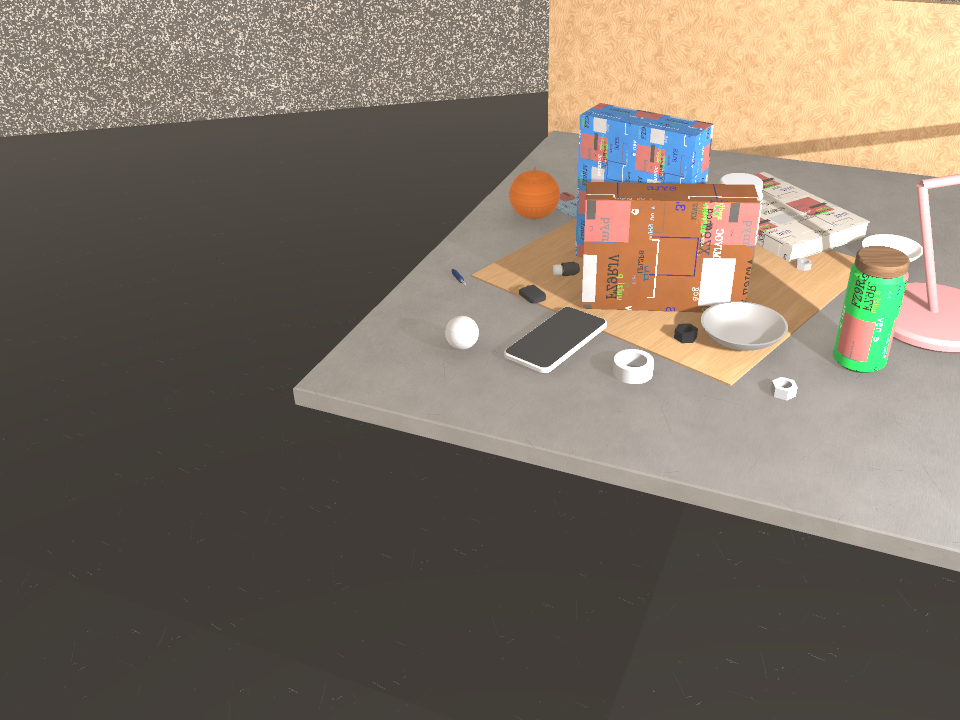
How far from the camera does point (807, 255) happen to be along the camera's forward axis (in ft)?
4.535

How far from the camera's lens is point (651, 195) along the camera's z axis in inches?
46.87

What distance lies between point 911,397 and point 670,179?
40.9 cm

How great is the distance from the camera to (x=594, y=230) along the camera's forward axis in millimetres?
1208

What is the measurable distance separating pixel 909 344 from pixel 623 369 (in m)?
0.374

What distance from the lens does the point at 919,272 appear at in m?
1.338

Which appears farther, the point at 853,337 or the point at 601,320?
the point at 601,320

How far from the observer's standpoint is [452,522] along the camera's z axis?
2.107 metres

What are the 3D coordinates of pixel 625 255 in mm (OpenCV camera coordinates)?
(189, -136, 1223)

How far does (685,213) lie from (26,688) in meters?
1.490

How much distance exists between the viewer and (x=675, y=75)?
1704 millimetres

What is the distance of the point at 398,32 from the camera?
4.335 m

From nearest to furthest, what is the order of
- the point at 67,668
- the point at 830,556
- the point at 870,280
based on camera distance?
1. the point at 870,280
2. the point at 67,668
3. the point at 830,556

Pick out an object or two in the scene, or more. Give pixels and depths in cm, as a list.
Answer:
- ball (461, 332): 117.6 cm

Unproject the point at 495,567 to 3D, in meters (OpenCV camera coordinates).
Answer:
(0.033, 0.440, 1.990)

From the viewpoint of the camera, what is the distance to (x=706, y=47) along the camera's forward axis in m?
1.656

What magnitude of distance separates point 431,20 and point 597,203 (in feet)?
11.316

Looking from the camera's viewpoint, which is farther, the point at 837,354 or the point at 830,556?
the point at 830,556
